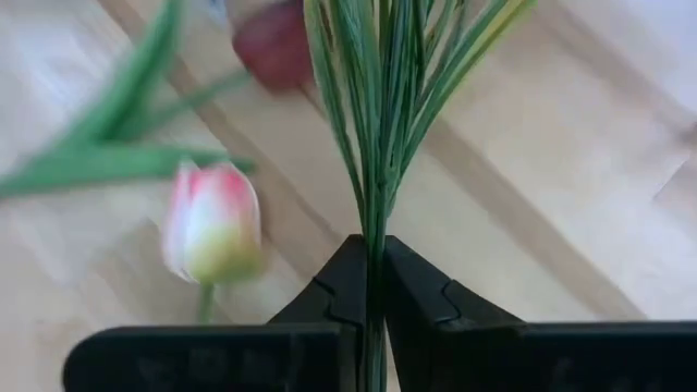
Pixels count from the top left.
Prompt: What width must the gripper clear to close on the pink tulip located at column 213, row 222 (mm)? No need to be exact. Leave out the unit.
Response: 34

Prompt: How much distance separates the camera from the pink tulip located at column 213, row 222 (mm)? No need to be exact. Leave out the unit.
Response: 127

